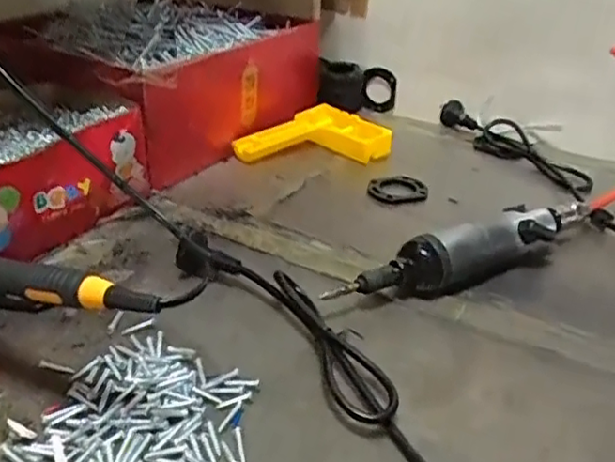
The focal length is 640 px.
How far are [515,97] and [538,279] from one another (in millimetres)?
456

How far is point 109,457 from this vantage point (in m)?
0.332

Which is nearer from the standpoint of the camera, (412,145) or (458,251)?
(458,251)

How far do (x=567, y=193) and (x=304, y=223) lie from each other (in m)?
0.283

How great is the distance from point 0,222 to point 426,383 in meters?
0.316

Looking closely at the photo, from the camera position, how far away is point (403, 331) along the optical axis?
428 mm

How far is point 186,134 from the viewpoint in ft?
2.107

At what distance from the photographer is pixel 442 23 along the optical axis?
29.71 inches

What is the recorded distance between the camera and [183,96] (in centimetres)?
60.0

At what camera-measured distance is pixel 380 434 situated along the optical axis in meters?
0.355

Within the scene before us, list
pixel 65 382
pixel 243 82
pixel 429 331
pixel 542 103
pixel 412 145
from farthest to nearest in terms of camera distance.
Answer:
pixel 542 103
pixel 412 145
pixel 243 82
pixel 429 331
pixel 65 382

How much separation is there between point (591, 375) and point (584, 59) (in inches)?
17.84

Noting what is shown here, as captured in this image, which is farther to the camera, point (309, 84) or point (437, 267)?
point (309, 84)

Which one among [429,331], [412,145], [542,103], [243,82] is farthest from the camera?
[542,103]

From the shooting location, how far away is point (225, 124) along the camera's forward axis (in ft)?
2.253

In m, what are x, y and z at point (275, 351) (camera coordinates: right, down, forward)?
(-0.021, 0.078, 0.415)

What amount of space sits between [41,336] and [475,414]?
0.912ft

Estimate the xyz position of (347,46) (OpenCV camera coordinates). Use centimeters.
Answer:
(5.6, -25.6, 89.4)

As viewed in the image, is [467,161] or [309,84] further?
[309,84]

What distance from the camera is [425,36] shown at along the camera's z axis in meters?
0.813

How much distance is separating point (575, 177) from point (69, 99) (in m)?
0.512

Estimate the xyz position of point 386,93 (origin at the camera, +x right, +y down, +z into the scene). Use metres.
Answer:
(0.101, -0.177, 0.827)

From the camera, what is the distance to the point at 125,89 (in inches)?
22.27
